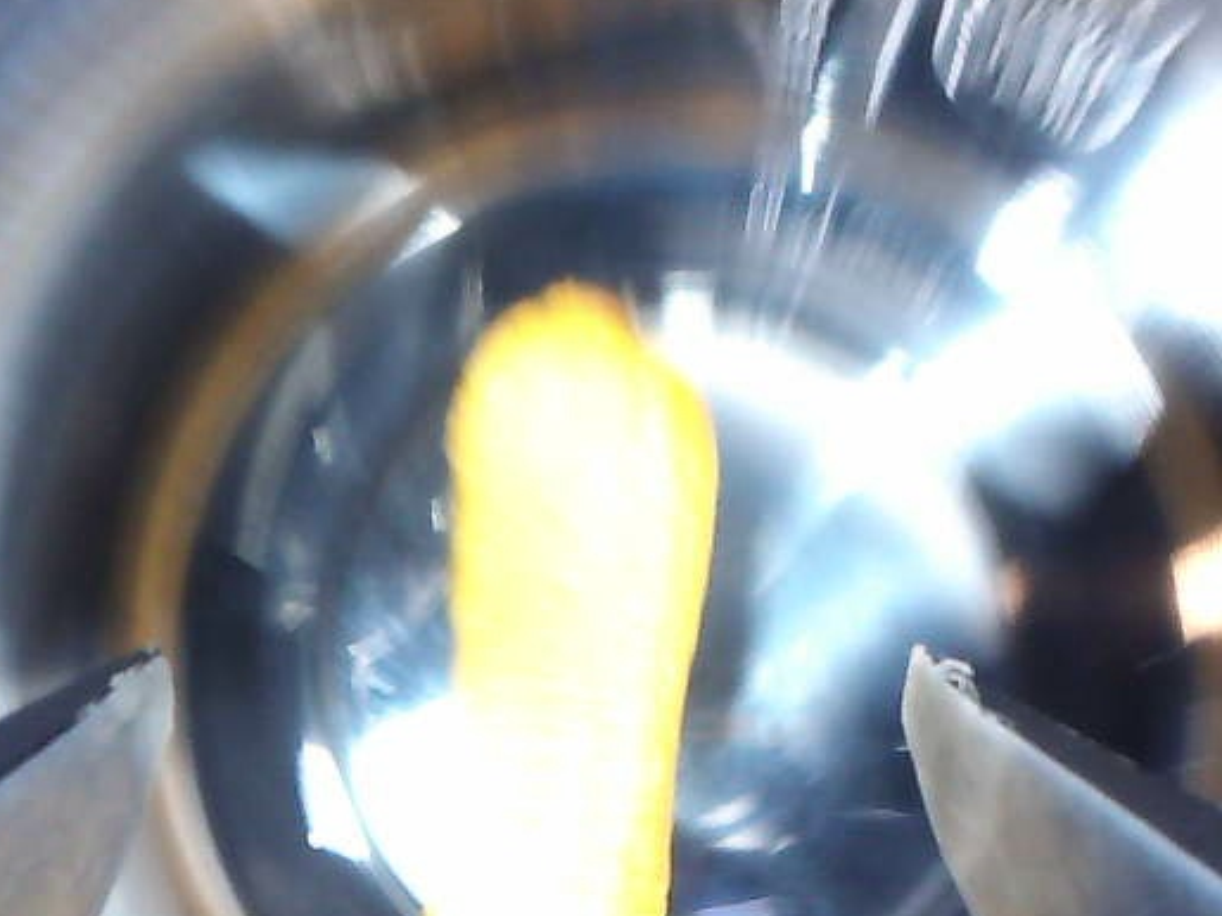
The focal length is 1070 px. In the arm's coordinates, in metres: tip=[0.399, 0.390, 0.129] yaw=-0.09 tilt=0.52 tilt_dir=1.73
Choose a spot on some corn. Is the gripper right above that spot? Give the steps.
Corn: at (577, 646)
Spot straight below the gripper: (588, 666)
Offset right in the image ≈ -0.002 m
Offset up in the image ≈ 0.003 m
Image right, in the arm's axes = (cos(yaw), sin(yaw)) = (cos(-0.09), sin(-0.09)) = (0.996, -0.090)
Image up, in the arm's axes = (-sin(yaw), cos(yaw)) = (0.090, 0.996)
Move = offset right · image right + offset up · image up = -0.002 · (0.996, -0.090) + 0.003 · (0.090, 0.996) = (-0.002, 0.003) m
New position = tip + move = (0.399, 0.390) + (-0.002, 0.003) = (0.397, 0.393) m
Length of the move = √((-0.002)² + 0.003²) = 0.004 m
Lined up (within 0.02 m)? 0.004 < 0.02, so yes
